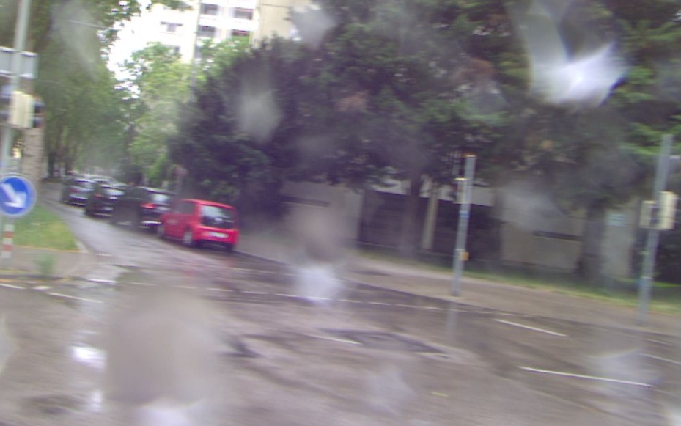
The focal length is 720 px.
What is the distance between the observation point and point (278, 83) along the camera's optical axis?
3170cm

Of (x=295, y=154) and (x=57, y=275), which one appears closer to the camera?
(x=57, y=275)

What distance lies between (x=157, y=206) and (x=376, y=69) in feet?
30.1

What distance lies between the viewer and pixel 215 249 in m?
23.1

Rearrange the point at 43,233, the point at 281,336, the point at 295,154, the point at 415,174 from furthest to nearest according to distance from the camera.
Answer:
the point at 295,154 → the point at 415,174 → the point at 43,233 → the point at 281,336

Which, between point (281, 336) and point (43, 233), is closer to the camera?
point (281, 336)

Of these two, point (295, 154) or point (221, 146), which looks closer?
point (221, 146)

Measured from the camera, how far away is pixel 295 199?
37665 millimetres

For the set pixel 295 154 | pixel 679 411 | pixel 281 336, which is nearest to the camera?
pixel 679 411

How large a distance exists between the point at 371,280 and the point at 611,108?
9.88 metres

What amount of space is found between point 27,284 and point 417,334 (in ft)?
19.4

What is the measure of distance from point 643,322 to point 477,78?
8597 millimetres

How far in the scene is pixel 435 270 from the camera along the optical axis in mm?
24563

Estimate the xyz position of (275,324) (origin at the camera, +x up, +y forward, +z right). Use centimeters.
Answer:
(-144, 970, -89)

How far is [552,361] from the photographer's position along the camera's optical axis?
10147 mm

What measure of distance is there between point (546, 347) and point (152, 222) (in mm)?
17451

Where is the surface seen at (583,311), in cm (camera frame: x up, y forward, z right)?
(-240, 1896, 605)

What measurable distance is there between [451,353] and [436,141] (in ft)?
47.4

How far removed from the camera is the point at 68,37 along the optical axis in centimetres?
3657

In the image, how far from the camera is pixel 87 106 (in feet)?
36.0

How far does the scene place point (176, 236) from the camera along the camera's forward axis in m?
23.2

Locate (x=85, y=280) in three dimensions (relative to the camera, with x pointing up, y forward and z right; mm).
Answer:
(-1023, 11059, -4032)

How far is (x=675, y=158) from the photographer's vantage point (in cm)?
1789
